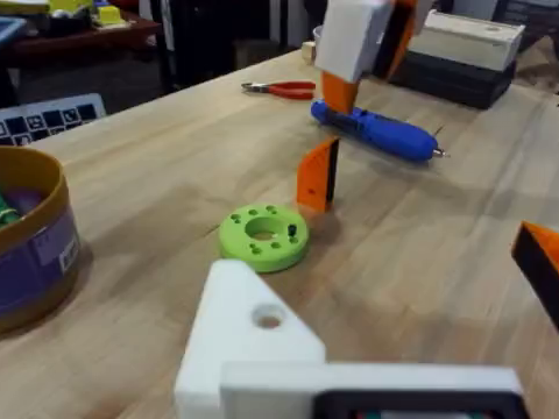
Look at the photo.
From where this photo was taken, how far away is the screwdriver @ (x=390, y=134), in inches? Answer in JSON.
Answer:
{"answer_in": 23.0}
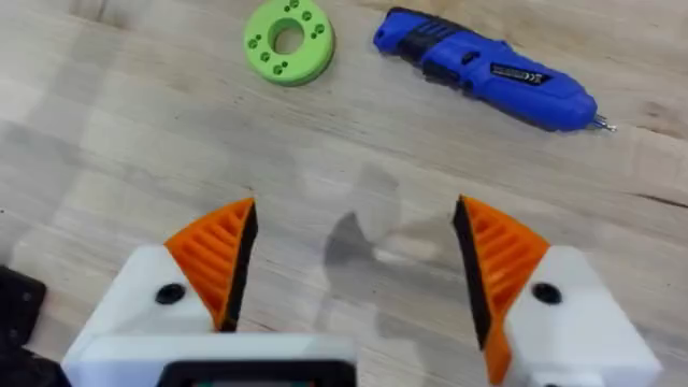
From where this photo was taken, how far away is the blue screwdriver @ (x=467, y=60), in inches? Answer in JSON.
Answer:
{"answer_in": 13.6}
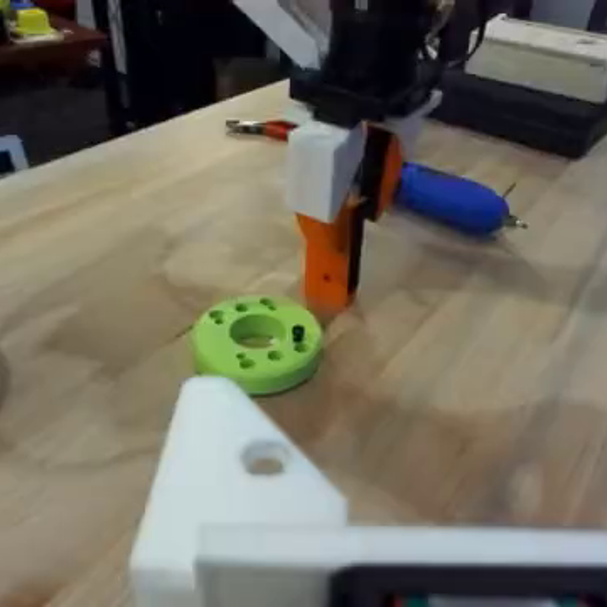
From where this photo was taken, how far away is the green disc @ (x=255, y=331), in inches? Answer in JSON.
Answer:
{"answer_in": 17.3}
